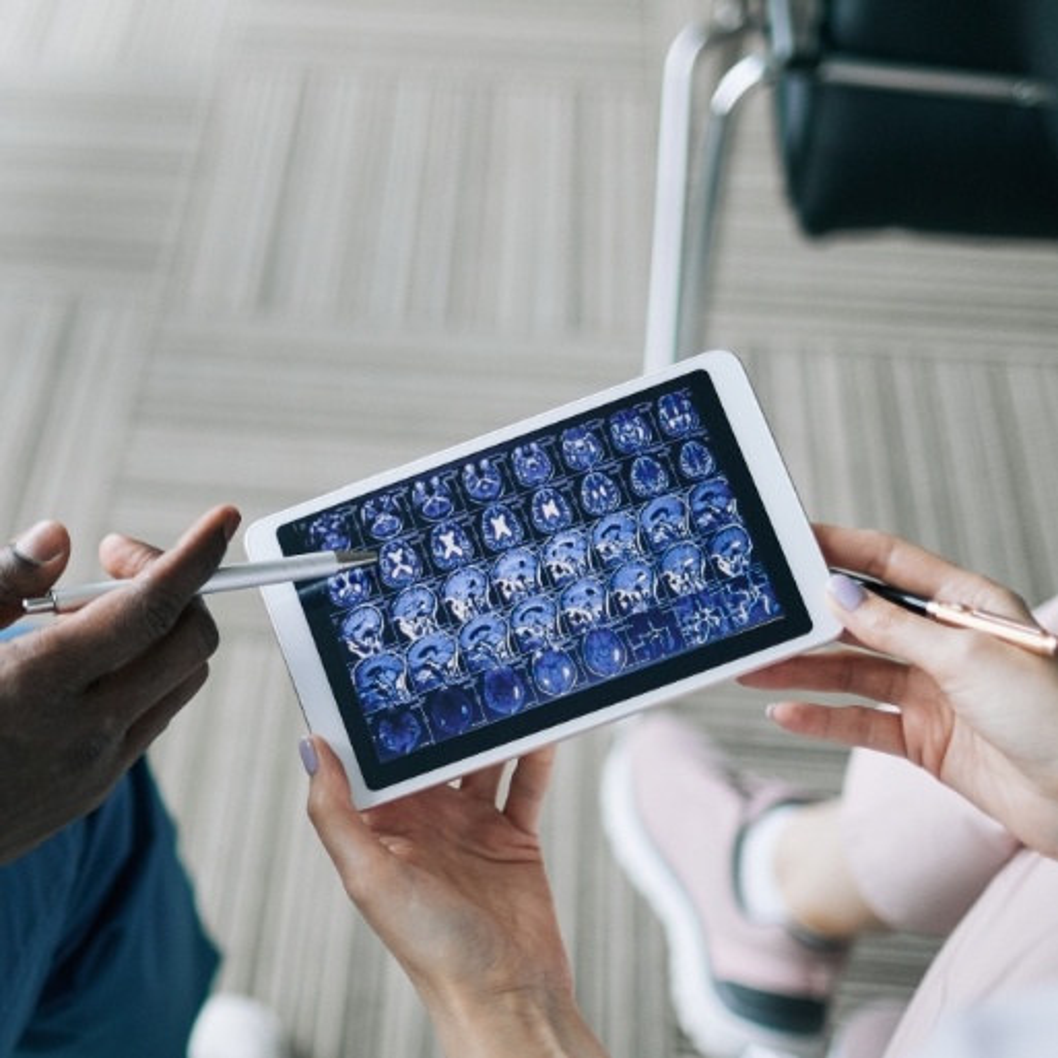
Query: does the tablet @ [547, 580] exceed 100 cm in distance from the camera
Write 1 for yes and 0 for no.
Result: 0
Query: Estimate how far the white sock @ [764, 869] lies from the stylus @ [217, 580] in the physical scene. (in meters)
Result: around 0.402 m
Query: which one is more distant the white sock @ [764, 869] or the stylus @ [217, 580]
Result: the white sock
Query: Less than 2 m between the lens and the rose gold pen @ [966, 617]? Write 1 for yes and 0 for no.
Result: 1
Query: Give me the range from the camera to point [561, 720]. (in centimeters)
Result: around 73.8 cm
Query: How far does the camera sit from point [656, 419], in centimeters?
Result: around 76.5 cm
